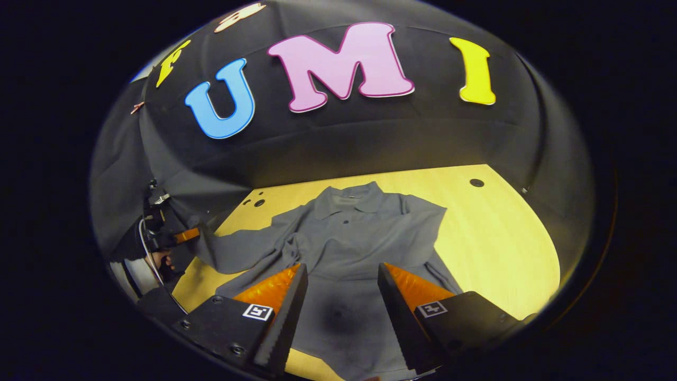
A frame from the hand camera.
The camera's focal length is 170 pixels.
**Question:** How far away from the viewer does the grey collared shirt near <365, 233> sit, in mm?
**Answer:** 397 millimeters

**Question:** the depth at the spot at pixel <394, 221>, in mm?
**Answer:** 399 millimeters

**Question:** At what distance from the camera does the spot at pixel <355, 204> appear, in mm?
**Answer:** 507 millimeters

**Question:** what depth is the spot at pixel <369, 84> at
Report lengths in mm.
**Answer:** 358 millimeters

**Question:** Checking: how far is the spot at pixel <223, 154> from my camera right now, in mm?
**Answer:** 561 millimeters

**Question:** Distance of the spot at pixel <296, 133> from the lens, in mm?
**Answer:** 503 millimeters

**Question:** Between the spot at pixel <454, 100> and the spot at pixel <255, 224>, which is at greater depth?
**Answer:** the spot at pixel <255, 224>

**Question:** Distance of the grey collared shirt near <365, 233> relative to the spot at pixel <296, 133>, in mm?
**Answer:** 400 millimeters

